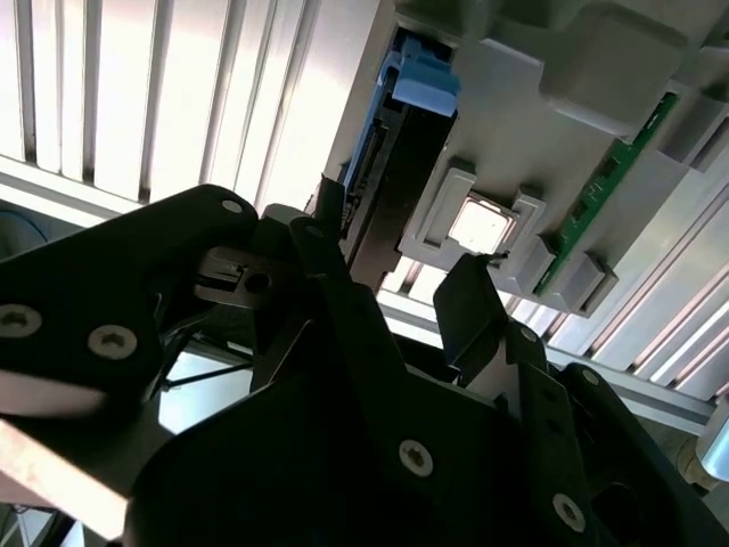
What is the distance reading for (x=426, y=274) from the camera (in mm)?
328

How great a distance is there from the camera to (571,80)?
0.125 meters

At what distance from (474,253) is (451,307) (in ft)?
0.564

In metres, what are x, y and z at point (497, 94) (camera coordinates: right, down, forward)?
(0.076, -0.100, 0.254)

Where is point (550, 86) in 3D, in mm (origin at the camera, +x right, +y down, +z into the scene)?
(55, -54, 130)

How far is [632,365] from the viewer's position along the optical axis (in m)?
0.360

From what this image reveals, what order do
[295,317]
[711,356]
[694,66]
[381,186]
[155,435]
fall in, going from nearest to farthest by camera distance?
[155,435] < [295,317] < [381,186] < [694,66] < [711,356]

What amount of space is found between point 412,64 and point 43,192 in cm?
32.1

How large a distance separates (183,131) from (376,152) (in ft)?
0.673

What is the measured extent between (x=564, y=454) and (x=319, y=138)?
0.802 ft

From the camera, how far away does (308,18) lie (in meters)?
0.249

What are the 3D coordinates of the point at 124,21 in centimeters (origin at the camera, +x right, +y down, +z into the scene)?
(-13.7, -14.4, 25.7)

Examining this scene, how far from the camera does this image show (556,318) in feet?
1.125

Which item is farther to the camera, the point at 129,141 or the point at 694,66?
the point at 129,141

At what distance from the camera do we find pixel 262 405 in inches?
2.71

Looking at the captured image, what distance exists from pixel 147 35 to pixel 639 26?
256 mm

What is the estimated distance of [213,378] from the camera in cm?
132.7

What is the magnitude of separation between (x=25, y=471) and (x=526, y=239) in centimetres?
28.6

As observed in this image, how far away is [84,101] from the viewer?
0.284m

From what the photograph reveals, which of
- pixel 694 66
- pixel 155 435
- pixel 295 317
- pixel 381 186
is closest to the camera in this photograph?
pixel 155 435

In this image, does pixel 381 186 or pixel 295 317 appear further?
pixel 381 186

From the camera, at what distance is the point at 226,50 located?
0.856 feet

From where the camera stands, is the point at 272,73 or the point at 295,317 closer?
the point at 295,317
